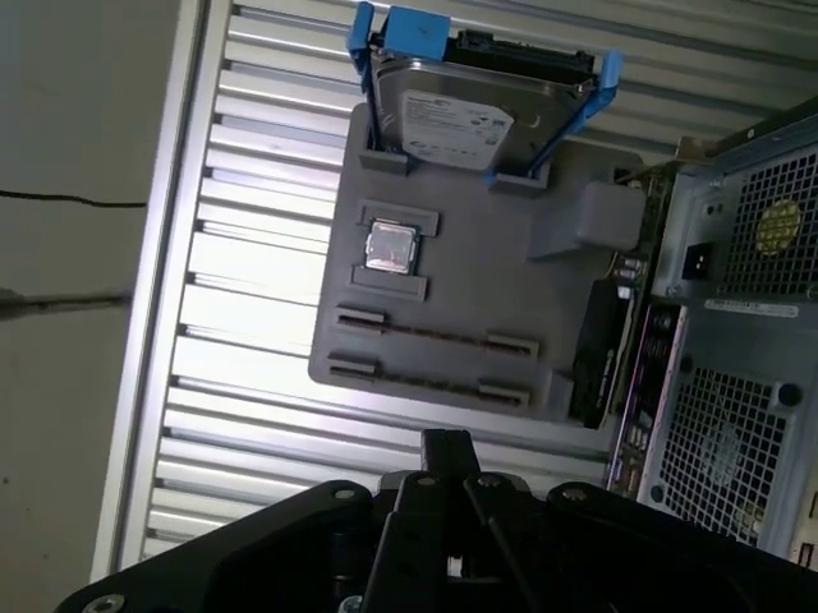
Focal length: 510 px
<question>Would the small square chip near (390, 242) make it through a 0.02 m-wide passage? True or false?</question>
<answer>False.</answer>
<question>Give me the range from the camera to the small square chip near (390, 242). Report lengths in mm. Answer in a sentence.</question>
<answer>The small square chip near (390, 242) lies at roughly 353 mm from the camera.</answer>
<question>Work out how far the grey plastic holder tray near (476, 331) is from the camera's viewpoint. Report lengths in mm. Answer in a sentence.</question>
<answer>The estimated depth of the grey plastic holder tray near (476, 331) from the camera is 368 mm.</answer>
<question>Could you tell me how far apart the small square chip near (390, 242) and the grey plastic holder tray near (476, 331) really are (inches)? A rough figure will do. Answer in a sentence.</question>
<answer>As the crow flies, the small square chip near (390, 242) to the grey plastic holder tray near (476, 331) is 4 in.</answer>
